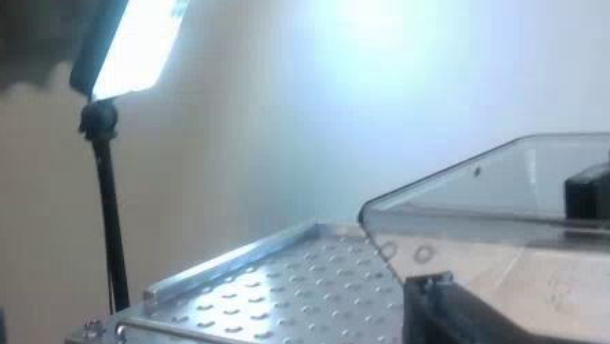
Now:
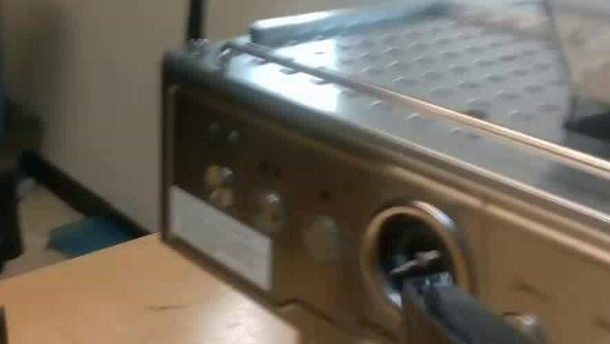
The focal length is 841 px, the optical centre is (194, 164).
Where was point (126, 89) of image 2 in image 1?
[63, 330]
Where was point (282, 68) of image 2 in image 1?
[172, 337]
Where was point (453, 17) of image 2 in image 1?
[327, 238]
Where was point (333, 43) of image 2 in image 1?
[220, 293]
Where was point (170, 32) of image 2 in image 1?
[94, 273]
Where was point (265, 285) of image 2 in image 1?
out of view
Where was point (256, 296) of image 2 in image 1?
out of view
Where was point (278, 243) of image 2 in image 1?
out of view
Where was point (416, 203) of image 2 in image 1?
out of view
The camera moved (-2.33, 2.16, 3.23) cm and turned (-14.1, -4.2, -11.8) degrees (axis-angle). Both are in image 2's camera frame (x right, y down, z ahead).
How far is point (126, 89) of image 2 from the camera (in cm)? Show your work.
Same point in image 1: (63, 330)
Lens distortion: small
With the camera's turn undone = (63, 330) rotated by (14.1, 4.2, 11.8) degrees = (117, 98)
Parallax in x = 117 - 126 = -9 px, too small to triangulate
Estimated depth: about 202.7 cm
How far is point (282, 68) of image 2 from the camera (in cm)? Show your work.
Same point in image 1: (172, 337)
Lens distortion: small
With the camera's turn undone = (172, 337) rotated by (14.1, 4.2, 11.8) degrees = (220, 127)
Parallax in x = 220 - 282 = -62 px
Pixels from centre = 220 - 194 = 26 px
Depth = (focal length * move right - pixels from centre * move ahead) / parallax = (841 * (-2.33) - 26 * 3.23) / (-62) = (-1959.53 - 83.98) / (-62) = -2043.51 / (-62) = 33.0 cm
